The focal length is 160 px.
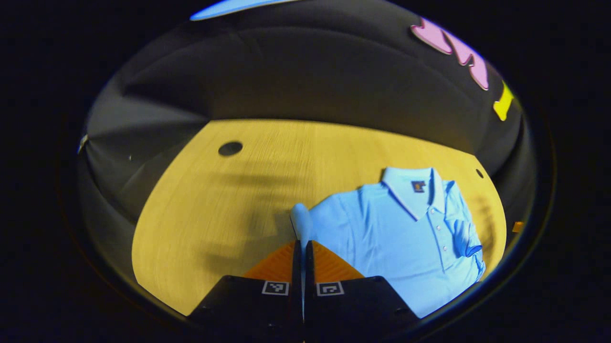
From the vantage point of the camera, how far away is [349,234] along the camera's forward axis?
182mm

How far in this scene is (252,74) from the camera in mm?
212

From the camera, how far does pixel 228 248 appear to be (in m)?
0.161

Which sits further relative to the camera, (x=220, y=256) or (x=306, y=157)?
(x=306, y=157)

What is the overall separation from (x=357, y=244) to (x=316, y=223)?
0.211 feet

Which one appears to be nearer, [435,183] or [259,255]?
[259,255]

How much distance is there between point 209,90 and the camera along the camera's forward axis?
0.241 metres

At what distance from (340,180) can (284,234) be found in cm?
13.3

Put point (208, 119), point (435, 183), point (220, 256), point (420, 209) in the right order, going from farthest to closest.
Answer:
point (208, 119) > point (435, 183) > point (420, 209) > point (220, 256)

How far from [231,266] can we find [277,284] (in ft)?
0.424

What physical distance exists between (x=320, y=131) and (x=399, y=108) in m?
0.206

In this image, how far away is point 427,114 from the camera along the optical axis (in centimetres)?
26.4

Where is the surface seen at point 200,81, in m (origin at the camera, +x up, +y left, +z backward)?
(0.224, 0.221, -0.205)

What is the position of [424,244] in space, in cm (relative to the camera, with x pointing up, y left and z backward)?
(-12.4, -18.4, -15.7)

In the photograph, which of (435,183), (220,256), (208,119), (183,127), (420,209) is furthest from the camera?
(208,119)

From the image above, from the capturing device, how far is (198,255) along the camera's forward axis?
0.479ft

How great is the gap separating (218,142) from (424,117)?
0.516 meters

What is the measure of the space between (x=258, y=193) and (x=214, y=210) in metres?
0.077

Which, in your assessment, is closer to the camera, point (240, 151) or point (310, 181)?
point (310, 181)

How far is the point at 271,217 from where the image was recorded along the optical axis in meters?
0.200

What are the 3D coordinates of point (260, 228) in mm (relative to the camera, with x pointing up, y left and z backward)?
(-84, 60, -187)

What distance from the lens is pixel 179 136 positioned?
295mm

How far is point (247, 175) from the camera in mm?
248
